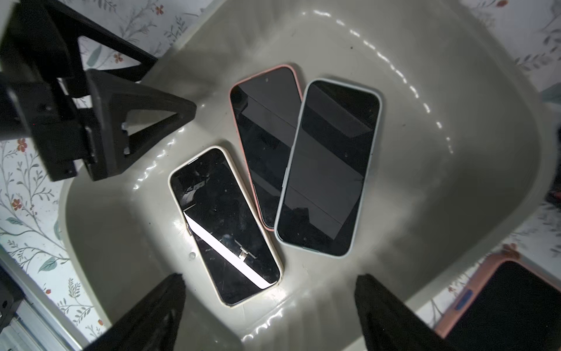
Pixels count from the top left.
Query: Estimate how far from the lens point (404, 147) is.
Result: ~18.6 cm.
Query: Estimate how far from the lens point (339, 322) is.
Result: ~16.3 cm.
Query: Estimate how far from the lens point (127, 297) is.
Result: ~18.6 cm.
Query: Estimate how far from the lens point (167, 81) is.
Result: ~18.3 cm.
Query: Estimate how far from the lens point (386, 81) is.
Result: ~18.5 cm.
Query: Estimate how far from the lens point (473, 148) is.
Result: ~16.1 cm.
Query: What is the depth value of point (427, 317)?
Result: ~18.8 cm.
